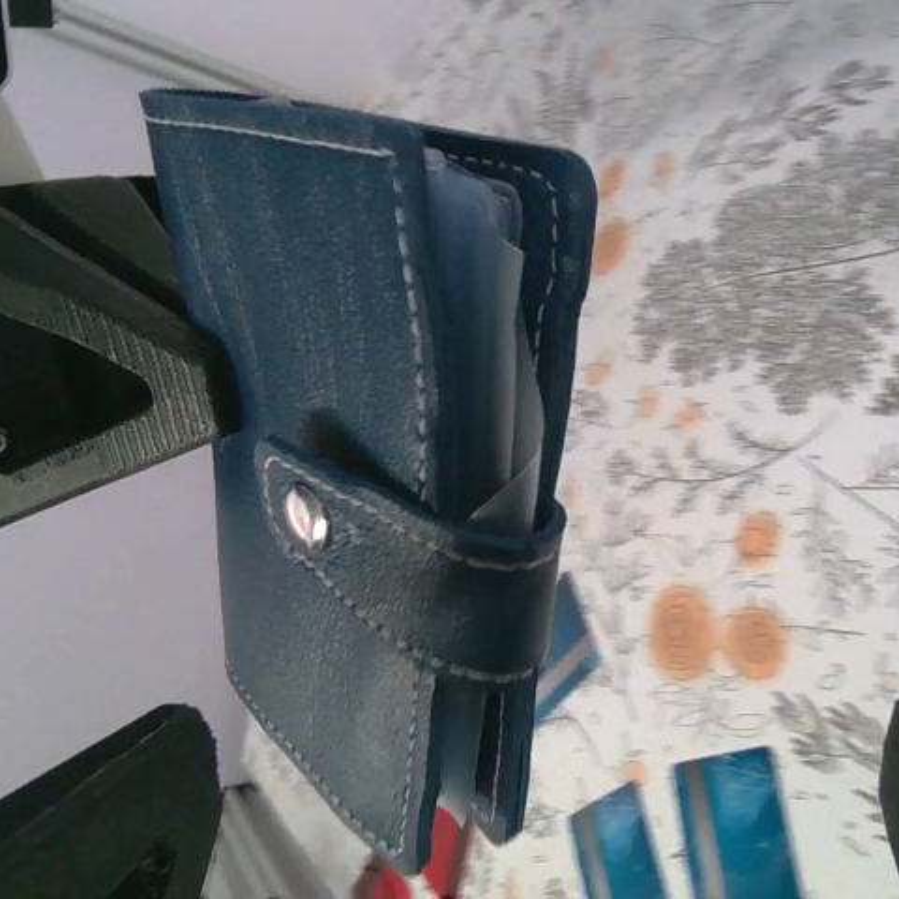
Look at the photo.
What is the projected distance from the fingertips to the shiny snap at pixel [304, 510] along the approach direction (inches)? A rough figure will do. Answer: Approximately 1 in.
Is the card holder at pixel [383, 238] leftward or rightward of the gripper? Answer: Left, no doubt.
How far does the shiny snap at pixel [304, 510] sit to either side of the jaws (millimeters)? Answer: It comes to 36 mm to the left.
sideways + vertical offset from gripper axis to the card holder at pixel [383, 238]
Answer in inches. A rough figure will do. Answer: Go 1 in to the left and 2 in up.
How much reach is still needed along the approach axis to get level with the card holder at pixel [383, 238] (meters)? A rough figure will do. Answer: Approximately 0.02 m.
